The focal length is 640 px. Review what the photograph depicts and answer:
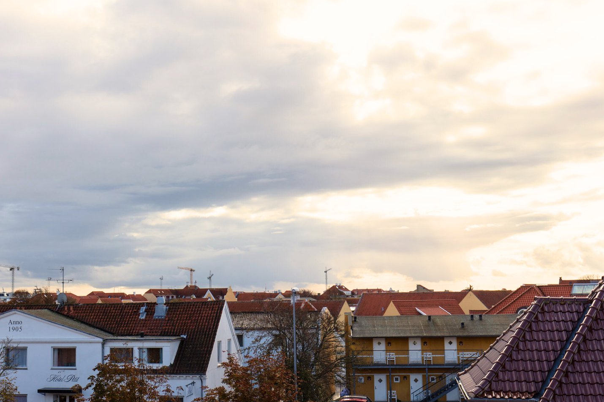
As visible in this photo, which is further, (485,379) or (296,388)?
(296,388)

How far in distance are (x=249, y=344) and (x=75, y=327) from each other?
17864mm

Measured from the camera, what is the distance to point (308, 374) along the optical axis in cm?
4463

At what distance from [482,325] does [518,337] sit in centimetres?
4298

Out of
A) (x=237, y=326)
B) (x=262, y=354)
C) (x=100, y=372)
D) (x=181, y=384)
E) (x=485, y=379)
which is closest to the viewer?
(x=485, y=379)

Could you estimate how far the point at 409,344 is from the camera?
57710 millimetres

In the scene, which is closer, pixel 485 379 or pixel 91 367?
pixel 485 379

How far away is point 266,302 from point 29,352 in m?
27.7

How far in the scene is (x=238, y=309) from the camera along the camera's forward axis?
200 feet

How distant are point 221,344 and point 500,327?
27738 millimetres

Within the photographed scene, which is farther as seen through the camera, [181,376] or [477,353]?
[477,353]

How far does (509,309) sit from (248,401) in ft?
144

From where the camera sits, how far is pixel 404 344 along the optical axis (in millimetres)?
57838

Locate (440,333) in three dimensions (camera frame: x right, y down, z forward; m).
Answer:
(12.13, 11.71, 57.11)

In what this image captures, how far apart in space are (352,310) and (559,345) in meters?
60.0

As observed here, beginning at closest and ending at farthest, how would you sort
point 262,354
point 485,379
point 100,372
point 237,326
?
point 485,379
point 100,372
point 262,354
point 237,326

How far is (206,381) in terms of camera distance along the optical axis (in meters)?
38.2

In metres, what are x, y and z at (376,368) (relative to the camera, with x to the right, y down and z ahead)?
(6.56, 14.95, 56.87)

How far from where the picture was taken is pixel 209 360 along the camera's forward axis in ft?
127

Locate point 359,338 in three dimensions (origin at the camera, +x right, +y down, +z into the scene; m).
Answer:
(5.09, 12.40, 57.49)

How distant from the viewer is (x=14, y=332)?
128 feet

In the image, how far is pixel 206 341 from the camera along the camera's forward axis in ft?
129

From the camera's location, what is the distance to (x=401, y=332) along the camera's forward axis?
57.4m
